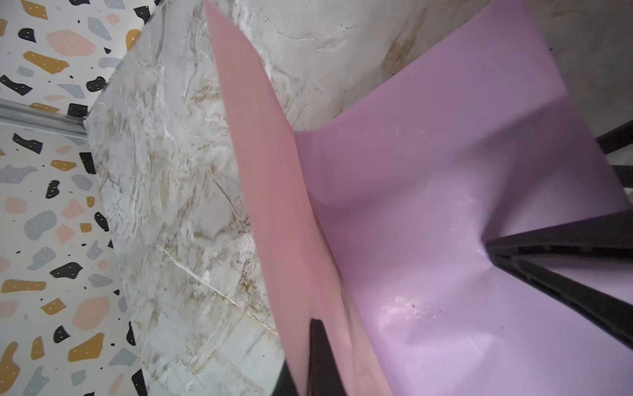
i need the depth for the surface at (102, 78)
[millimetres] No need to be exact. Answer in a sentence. The picture puts the surface at (102, 78) at a depth of 483 mm.
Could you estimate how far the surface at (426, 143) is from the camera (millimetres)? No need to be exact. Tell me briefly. The surface at (426, 143) sits 134 mm from the camera.
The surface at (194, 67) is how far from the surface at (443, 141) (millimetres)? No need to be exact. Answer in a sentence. The direct distance between the surface at (443, 141) and the surface at (194, 67) works out to 374 mm.
